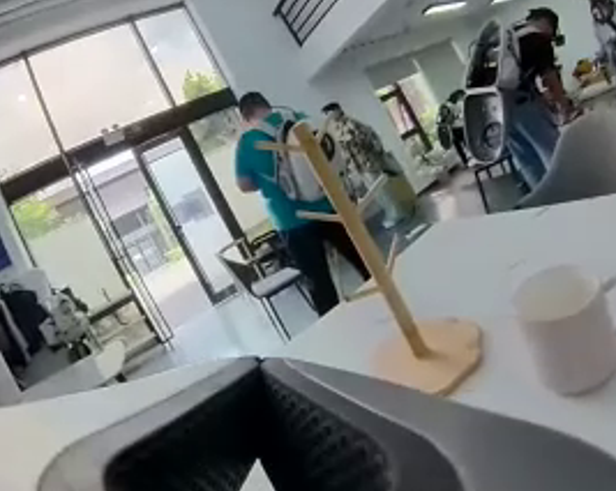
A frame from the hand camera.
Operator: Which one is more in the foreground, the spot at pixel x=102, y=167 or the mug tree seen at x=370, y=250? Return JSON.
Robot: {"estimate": "mug tree seen at x=370, y=250"}
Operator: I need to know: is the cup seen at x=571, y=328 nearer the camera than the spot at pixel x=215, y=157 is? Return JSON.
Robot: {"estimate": true}
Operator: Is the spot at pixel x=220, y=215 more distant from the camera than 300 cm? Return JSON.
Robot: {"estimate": true}
